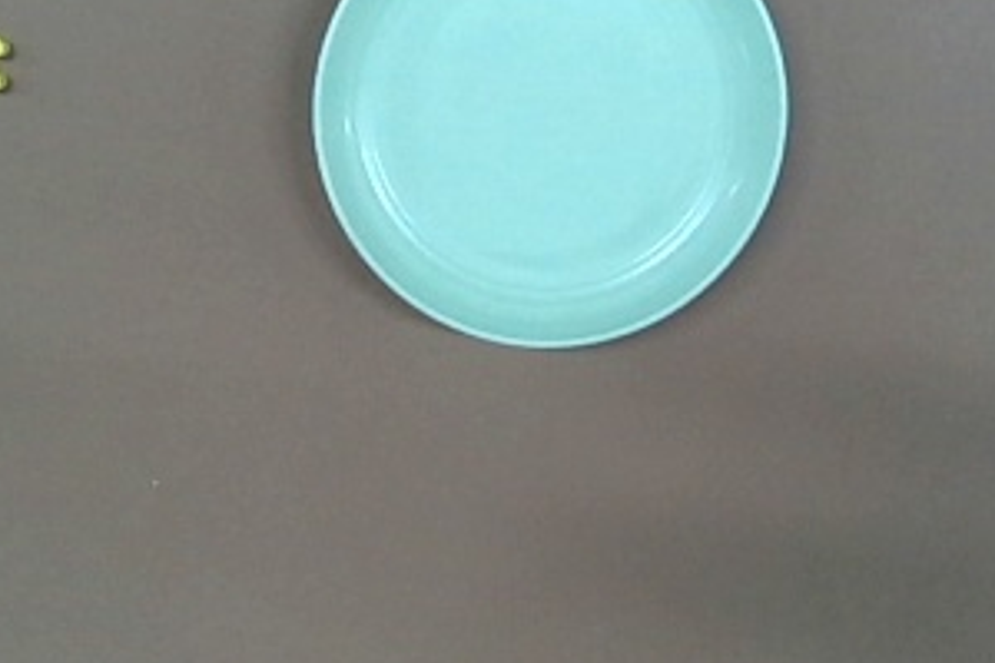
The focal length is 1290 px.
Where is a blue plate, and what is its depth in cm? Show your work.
Position in the image: (552, 67)
Edges: (313, 111), (784, 111)
Size in pixels = 784 − 313 = 471 px
Real size ≈ 19.9 cm
Depth = focal length × real size / size in pixels = 1290 × 19.9 / 471 = 54.5 cm
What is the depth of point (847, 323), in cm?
58.5
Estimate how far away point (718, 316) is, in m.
0.584
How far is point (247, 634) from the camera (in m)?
0.617
